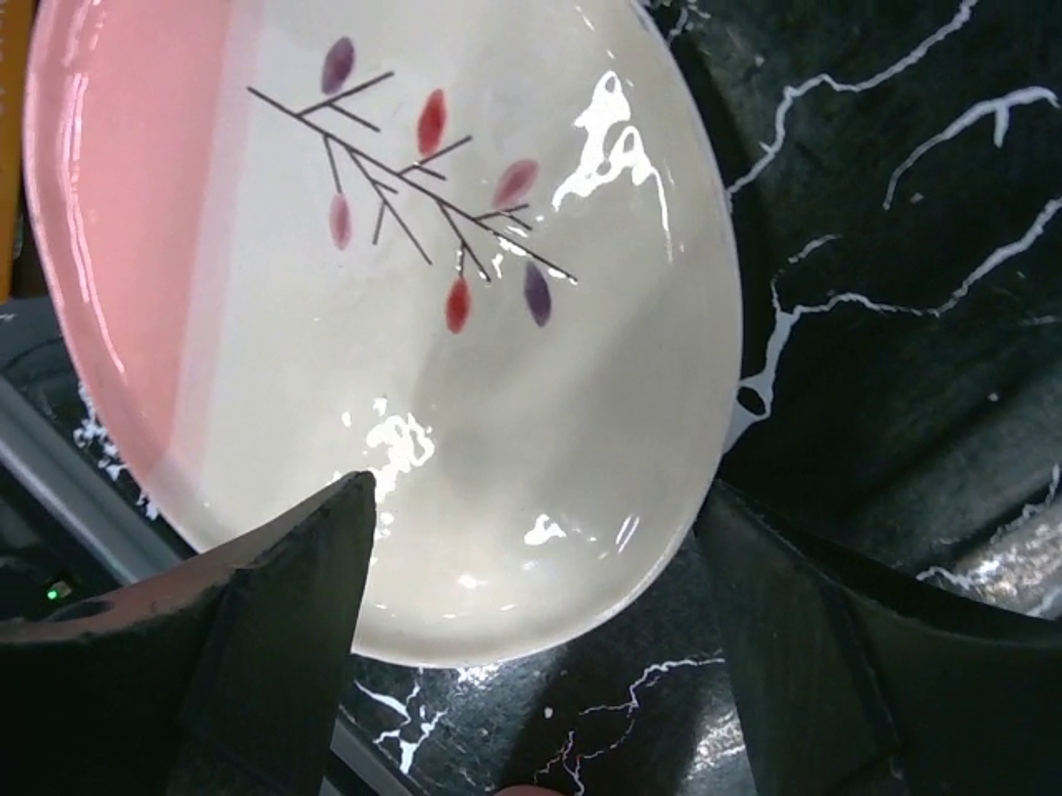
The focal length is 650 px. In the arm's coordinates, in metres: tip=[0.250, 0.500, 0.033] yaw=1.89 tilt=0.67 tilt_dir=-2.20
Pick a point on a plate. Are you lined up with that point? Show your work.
Plate: pixel (410, 241)
Spot straight below the gripper: (546, 473)
Offset right in the picture ≈ -0.033 m
Offset up in the picture ≈ 0.054 m
Picture right, in the arm's axes = (cos(yaw), sin(yaw)) = (cos(1.89), sin(1.89)) = (-0.314, 0.949)
Picture up, in the arm's axes = (-sin(yaw), cos(yaw)) = (-0.949, -0.314)
Move = offset right × picture right + offset up × picture up = -0.033 × (-0.314, 0.949) + 0.054 × (-0.949, -0.314) = (-0.041, -0.048) m
Target = tip + move = (0.250, 0.500) + (-0.041, -0.048) = (0.209, 0.452) m
Length of the move = √((-0.041)² + (-0.048)²) = 0.063 m
Lined up (within 0.02 m)? 0.063 ≥ 0.02, so no
